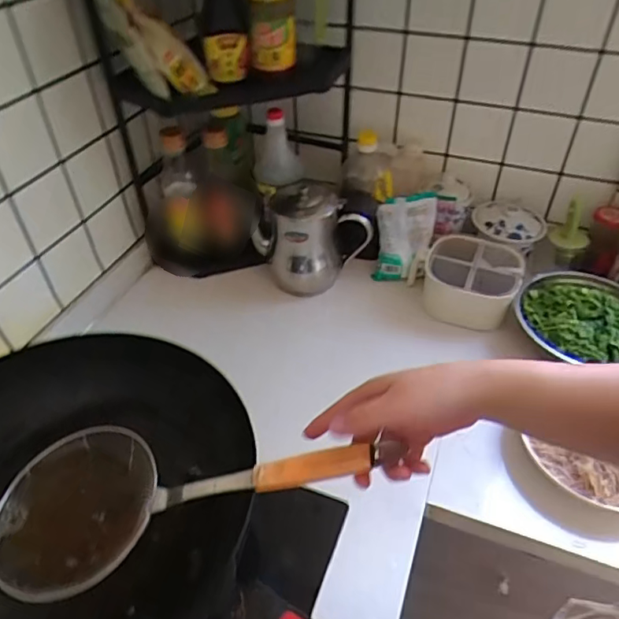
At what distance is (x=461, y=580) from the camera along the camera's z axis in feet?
2.584

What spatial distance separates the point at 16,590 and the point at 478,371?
435 millimetres

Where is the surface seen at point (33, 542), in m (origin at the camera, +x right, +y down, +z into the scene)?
(-0.262, 0.221, 0.499)

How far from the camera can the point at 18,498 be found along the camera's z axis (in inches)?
20.67

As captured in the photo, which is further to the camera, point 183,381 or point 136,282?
point 136,282

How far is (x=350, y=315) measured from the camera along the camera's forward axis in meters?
0.924

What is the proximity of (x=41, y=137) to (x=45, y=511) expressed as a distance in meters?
0.455

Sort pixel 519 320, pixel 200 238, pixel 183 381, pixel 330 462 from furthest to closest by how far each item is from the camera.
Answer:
pixel 200 238, pixel 519 320, pixel 183 381, pixel 330 462

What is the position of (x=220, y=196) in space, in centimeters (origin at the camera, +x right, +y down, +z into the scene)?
(-14.4, -18.3, 85.2)

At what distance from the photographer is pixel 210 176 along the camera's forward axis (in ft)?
2.725

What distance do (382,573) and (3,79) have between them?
0.705 metres

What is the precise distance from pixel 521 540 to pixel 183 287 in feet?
2.104

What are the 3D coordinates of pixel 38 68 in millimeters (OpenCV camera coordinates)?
(-336, -300, 653)

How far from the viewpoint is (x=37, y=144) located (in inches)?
26.37

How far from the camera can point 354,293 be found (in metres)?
0.902

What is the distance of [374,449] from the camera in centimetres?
42.1

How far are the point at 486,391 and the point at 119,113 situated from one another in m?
0.651

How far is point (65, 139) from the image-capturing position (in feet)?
2.333

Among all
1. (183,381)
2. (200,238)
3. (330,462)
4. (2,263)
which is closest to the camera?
(330,462)

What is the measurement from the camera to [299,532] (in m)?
0.579

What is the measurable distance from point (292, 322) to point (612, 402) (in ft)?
2.019

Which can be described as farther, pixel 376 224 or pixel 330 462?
pixel 376 224

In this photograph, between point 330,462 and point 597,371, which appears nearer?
point 597,371
